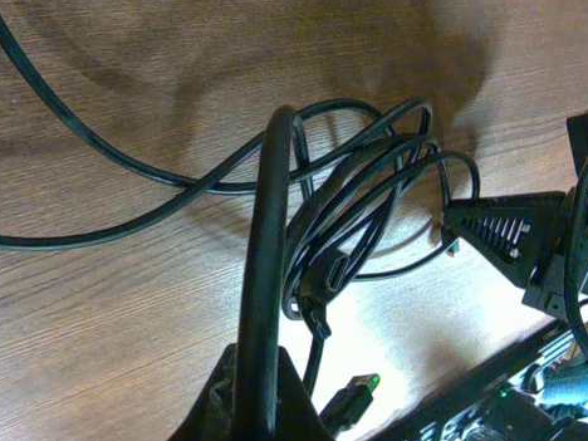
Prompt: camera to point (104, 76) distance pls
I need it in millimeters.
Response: The camera is separated from point (104, 76) by 178 millimetres.

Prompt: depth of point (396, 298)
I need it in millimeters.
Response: Point (396, 298) has a depth from the camera of 376 millimetres.

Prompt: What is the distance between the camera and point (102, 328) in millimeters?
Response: Measured from the camera, point (102, 328) is 226 millimetres away.

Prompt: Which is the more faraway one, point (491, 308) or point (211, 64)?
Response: Given point (491, 308) and point (211, 64), the farther one from the lens is point (491, 308).

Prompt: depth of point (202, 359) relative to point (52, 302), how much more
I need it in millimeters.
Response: Along the optical axis, point (202, 359) is offset behind point (52, 302) by 74 millimetres.

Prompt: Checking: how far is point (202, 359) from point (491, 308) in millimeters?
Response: The distance separating point (202, 359) and point (491, 308) is roughly 362 millimetres.

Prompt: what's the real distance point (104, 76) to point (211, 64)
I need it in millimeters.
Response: The Euclidean distance from point (104, 76) to point (211, 64) measures 52 millimetres.

